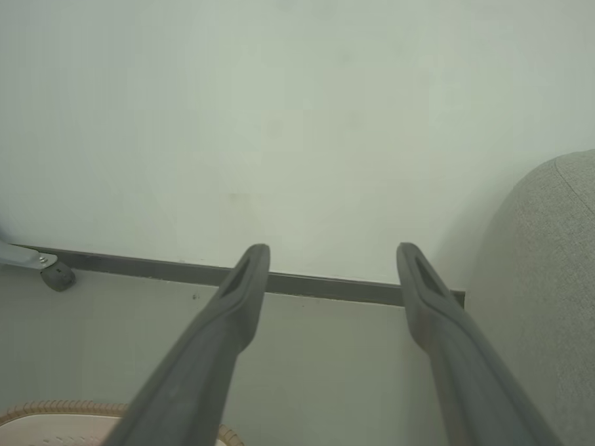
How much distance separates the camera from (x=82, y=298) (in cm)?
68.4

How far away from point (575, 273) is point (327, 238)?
0.365 meters

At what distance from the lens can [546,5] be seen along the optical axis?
287 mm

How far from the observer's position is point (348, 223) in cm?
49.8

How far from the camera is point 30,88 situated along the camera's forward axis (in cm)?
54.6

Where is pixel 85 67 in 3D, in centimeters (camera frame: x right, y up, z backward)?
(-29.5, 21.7, -49.7)

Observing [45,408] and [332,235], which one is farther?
[332,235]

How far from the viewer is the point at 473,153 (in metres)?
0.383

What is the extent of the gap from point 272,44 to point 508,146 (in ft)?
1.018

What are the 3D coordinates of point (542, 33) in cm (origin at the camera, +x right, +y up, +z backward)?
(24.9, 19.6, -29.9)

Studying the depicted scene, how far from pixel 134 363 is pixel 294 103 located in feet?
1.553

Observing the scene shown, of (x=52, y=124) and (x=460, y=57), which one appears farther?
(x=52, y=124)

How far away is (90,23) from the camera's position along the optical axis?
1.504ft

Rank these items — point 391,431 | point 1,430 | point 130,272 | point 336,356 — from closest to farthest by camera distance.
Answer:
point 1,430 → point 391,431 → point 336,356 → point 130,272

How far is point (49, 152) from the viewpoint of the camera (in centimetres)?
60.7

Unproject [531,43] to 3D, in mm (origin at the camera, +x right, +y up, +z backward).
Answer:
(243, 189, -306)

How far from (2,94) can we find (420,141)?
0.657 m

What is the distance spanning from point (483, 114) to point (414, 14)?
0.438ft

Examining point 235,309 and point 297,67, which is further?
point 297,67

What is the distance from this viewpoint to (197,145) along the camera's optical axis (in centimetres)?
50.8

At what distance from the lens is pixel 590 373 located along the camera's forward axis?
0.499 feet

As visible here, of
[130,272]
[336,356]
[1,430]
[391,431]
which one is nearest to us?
[1,430]

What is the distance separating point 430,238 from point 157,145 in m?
0.443
